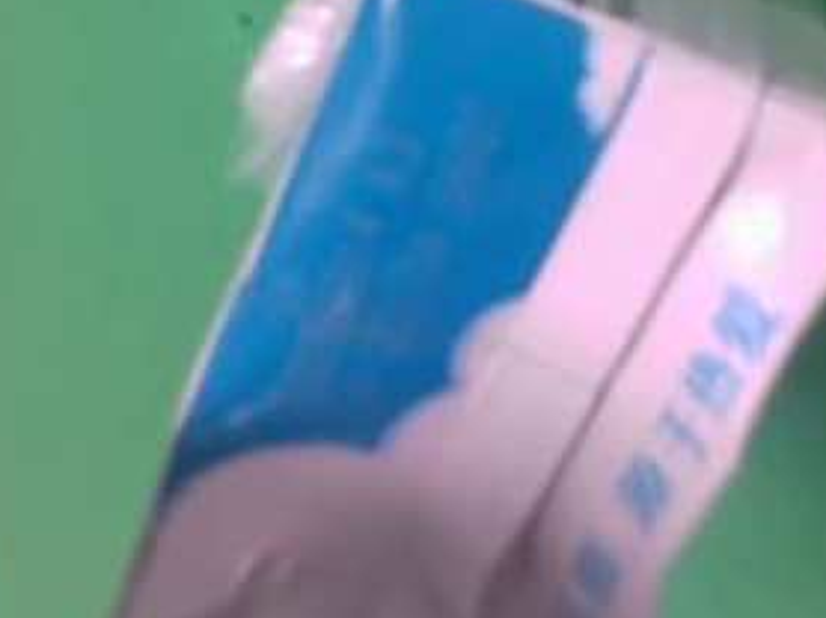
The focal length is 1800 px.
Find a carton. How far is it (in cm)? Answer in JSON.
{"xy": [530, 417], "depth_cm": 13.7}
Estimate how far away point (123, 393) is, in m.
0.247
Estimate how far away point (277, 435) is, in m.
0.137
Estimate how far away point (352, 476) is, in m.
0.138
